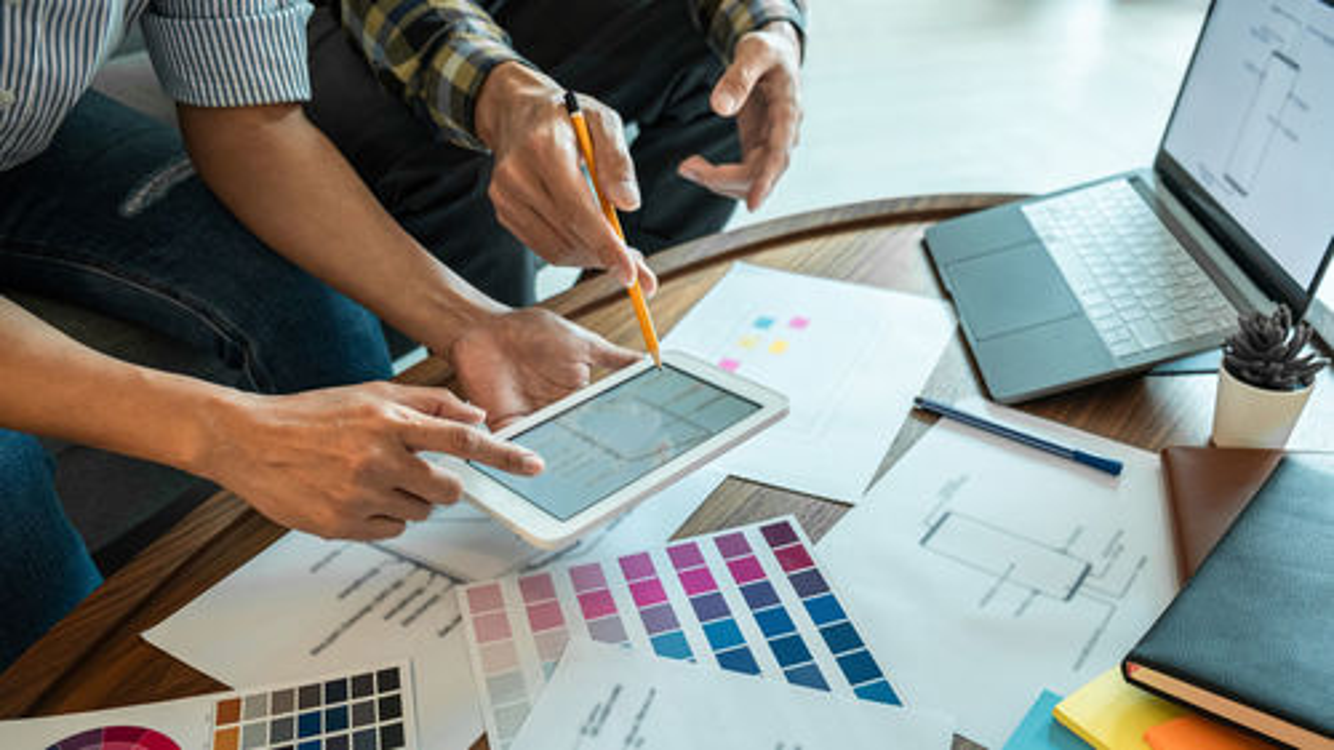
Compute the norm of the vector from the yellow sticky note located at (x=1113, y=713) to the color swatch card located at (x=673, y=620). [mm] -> 207 mm
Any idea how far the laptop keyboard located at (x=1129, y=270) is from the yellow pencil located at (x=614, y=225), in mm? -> 321 mm
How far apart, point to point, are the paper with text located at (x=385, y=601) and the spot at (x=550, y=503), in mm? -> 97 mm
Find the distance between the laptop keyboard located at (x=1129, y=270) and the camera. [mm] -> 921 mm
